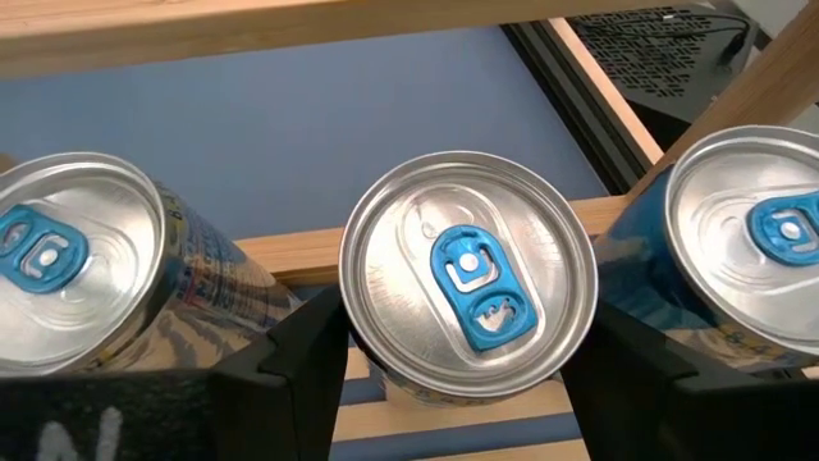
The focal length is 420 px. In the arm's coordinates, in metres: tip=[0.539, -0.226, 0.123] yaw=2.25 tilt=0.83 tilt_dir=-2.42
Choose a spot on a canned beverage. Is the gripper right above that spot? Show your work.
Canned beverage: pixel (467, 274)
Going straight down, the gripper lands at: (456, 303)
Error right in the image ≈ 0.001 m
Error up in the image ≈ -0.003 m
Image right, in the arm's axes = (cos(yaw), sin(yaw)) = (cos(2.25), sin(2.25)) = (-0.628, 0.778)
Image up, in the arm's axes = (-sin(yaw), cos(yaw)) = (-0.778, -0.628)
Move = error right · image right + error up · image up = 0.001 · (-0.628, 0.778) + (-0.003) · (-0.778, -0.628) = (0.002, 0.003) m
Target = tip + move = (0.539, -0.226) + (0.002, 0.003) = (0.541, -0.223) m
Distance to move = √(0.002² + 0.003²) = 0.004 m
Lined up (within 0.02 m)? 0.004 < 0.02, so yes
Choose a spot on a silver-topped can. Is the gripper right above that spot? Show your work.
Silver-topped can: pixel (707, 251)
Going straight down, the gripper lands at: (456, 303)
Error right in the image ≈ 0.052 m
Error up in the image ≈ 0.003 m
Image right, in the arm's axes = (cos(yaw), sin(yaw)) = (cos(2.25), sin(2.25)) = (-0.628, 0.778)
Image up, in the arm's axes = (-sin(yaw), cos(yaw)) = (-0.778, -0.628)
Move = error right · image right + error up · image up = 0.052 · (-0.628, 0.778) + 0.003 · (-0.778, -0.628) = (-0.035, 0.039) m
Target = tip + move = (0.539, -0.226) + (-0.035, 0.039) = (0.504, -0.187) m
Distance to move = √((-0.035)² + 0.039²) = 0.052 m
Lined up (within 0.02 m)? 0.052 ≥ 0.02, so no
